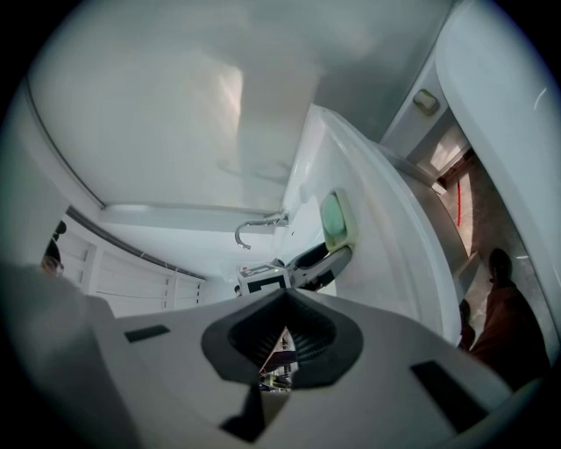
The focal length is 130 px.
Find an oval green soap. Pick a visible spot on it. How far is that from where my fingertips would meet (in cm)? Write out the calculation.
Where the fingertips would meet: at (276, 288), depth ≈ 10.7 cm
Oval green soap: at (331, 214), depth ≈ 26.0 cm
Forward = object depth - fingertip depth = 26.0 - 10.7 = 15.3 cm
Right of the fingertips ≈ 10.3 cm
Down from the fingertips ≈ -7.6 cm
Total distance = sqrt(forward^2 + right^2 + down^2) = sqrt(15.3^2 + 10.3^2 + (-7.6)^2) = 19.9 cm
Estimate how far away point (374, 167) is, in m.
0.153
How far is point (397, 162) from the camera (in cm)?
37.4
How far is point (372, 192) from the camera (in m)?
0.174
